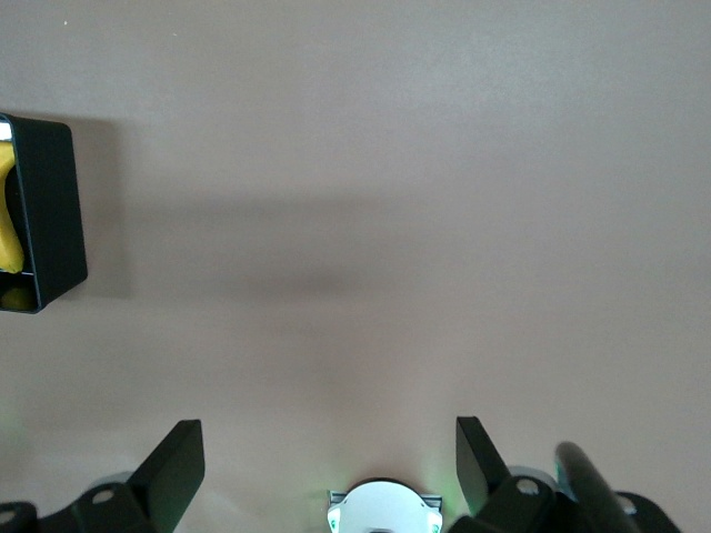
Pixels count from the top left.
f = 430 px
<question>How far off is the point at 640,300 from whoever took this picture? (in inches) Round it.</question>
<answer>22 inches</answer>
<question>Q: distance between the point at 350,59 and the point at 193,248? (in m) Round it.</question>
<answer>0.32 metres</answer>
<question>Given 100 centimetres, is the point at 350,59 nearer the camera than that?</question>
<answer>yes</answer>
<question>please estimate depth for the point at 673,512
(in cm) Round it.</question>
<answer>66 centimetres</answer>
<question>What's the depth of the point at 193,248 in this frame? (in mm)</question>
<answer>599 millimetres</answer>
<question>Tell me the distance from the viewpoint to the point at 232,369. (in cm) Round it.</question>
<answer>65 centimetres</answer>
